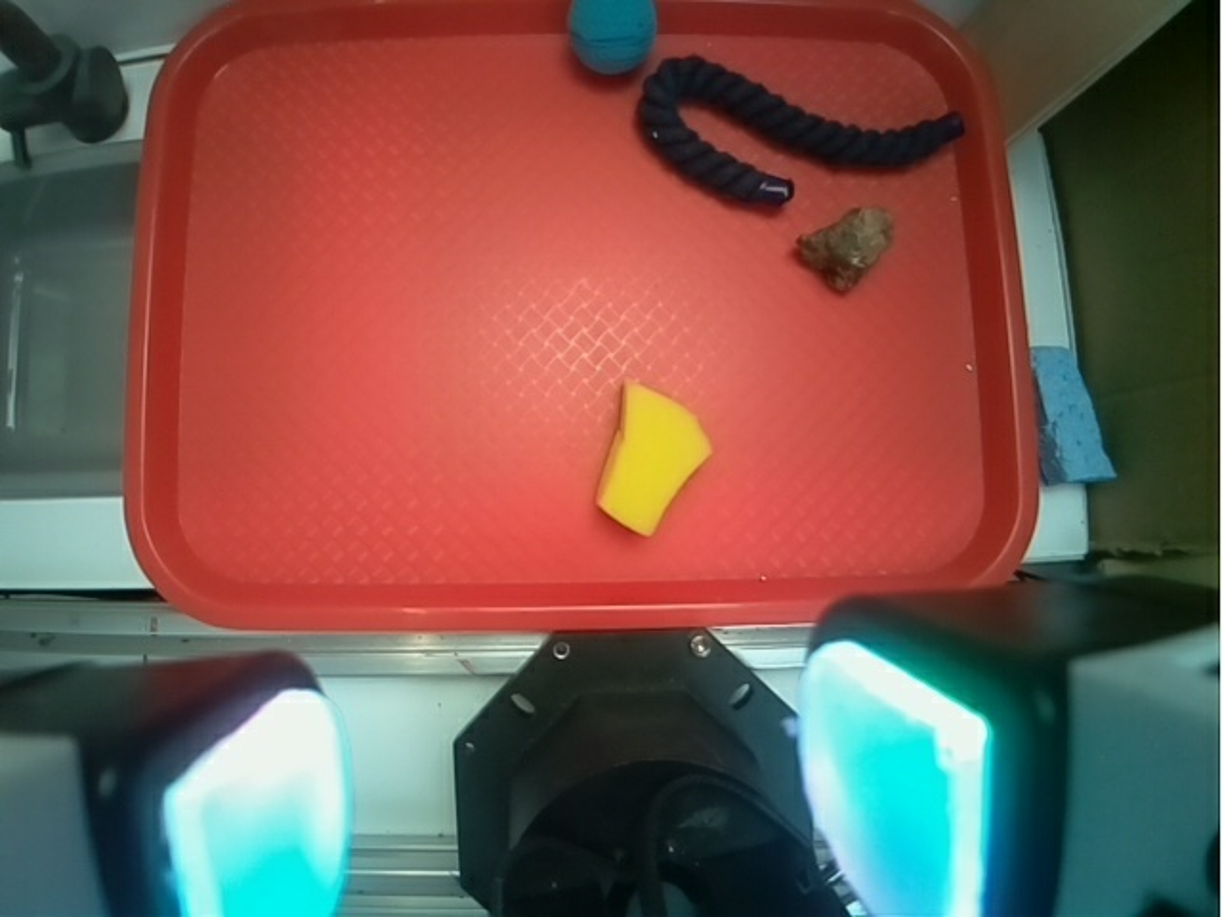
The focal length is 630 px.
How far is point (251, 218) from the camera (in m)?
0.29
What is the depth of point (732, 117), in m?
0.30
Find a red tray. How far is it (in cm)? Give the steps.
Location: (1007, 383)
Endpoints: (132, 316), (1022, 316)
Apparent size = 1022 - 132 = 890 px
Actual size ~ 41.4 cm
Distance from the camera = focal length * actual size / apparent size = 630 * 41.4 / 890 = 29.3 cm
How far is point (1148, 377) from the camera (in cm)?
26.5
